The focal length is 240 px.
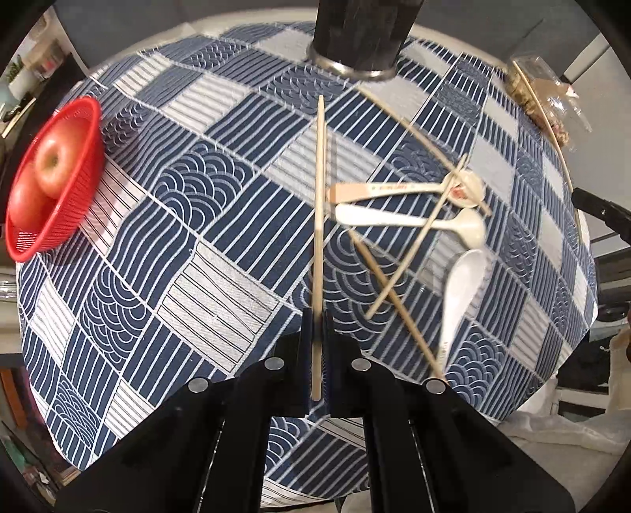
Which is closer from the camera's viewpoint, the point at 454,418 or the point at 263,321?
the point at 454,418

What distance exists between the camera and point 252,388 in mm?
62

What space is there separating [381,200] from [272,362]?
171 millimetres

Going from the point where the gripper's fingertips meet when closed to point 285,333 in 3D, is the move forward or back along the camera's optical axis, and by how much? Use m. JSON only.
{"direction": "forward", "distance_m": 0.046}

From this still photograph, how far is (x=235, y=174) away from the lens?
0.195m

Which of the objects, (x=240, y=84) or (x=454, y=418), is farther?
(x=240, y=84)

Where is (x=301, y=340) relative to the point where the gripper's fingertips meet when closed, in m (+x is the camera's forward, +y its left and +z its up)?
(-0.040, 0.005, 0.002)

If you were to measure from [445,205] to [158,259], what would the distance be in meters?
0.269

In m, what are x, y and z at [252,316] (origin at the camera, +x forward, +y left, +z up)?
(0.176, 0.047, -0.045)

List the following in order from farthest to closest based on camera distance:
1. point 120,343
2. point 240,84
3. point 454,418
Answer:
1. point 240,84
2. point 120,343
3. point 454,418

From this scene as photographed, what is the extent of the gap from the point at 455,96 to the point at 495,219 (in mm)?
198

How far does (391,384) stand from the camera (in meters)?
0.066

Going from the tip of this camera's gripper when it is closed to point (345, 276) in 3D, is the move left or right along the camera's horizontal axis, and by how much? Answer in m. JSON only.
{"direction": "right", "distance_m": 0.024}

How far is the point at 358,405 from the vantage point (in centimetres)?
6.3

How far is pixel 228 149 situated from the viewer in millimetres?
199

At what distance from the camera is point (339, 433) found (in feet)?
0.531

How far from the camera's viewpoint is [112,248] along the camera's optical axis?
16.9 centimetres

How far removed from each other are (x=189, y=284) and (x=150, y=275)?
40mm

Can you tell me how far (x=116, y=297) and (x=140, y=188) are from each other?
0.345 feet

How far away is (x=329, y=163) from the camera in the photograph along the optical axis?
8.12 inches

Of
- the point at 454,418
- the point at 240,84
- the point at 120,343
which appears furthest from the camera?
the point at 240,84

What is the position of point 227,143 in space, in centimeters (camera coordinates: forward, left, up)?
(20.0, 8.2, 10.6)

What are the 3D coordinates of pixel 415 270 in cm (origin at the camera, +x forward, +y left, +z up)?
(19.7, -8.6, -1.2)

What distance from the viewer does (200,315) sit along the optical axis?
0.559 feet

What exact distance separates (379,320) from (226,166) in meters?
0.186

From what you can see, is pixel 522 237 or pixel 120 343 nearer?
pixel 120 343

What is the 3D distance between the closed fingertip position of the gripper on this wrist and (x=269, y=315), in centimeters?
5.9
